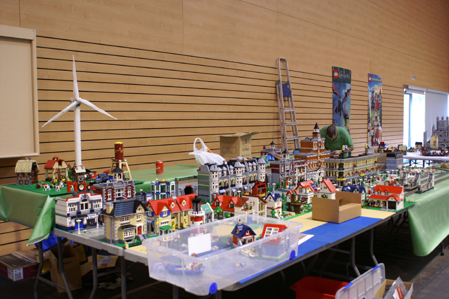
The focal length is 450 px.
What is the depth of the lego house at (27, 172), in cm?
336.9
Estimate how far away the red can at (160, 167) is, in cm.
399.6
